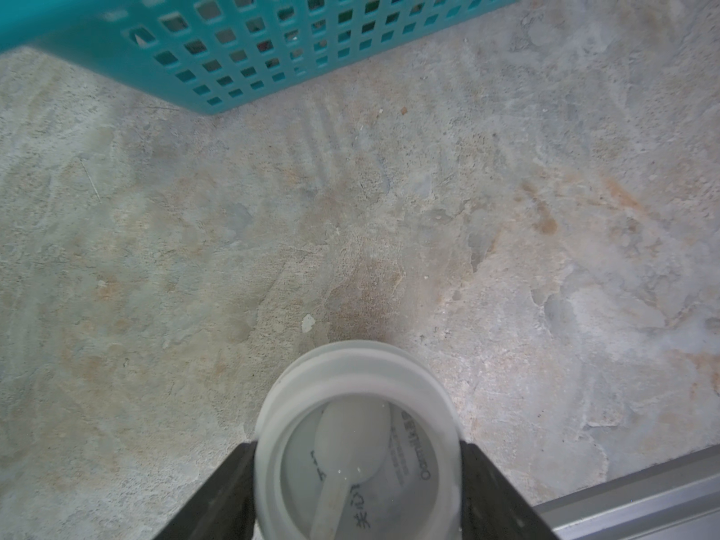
(1) please estimate depth for the spot at (196, 465)
Solution: 15.7 cm
(2) How far away from the viewer does the spot at (189, 280) sit?
Solution: 15.7 cm
(3) delta depth the spot at (665, 110) vs the spot at (354, 514)?
Solution: 7.3 cm
(4) What is the depth value of the spot at (594, 281)?
Solution: 15.7 cm
(5) Find the real distance, not the image one, between the spot at (189, 280) and the spot at (354, 514).
Solution: 12.9 cm
(6) Calculate the distance from the spot at (196, 465) to the spot at (686, 215).
Solution: 28.3 cm
(7) Work out how far the spot at (690, 218) is from the camera's viewpoint.
Solution: 15.7 cm
(8) What is the direct line distance between the spot at (594, 281) and the spot at (690, 218)?
Solution: 5.8 cm
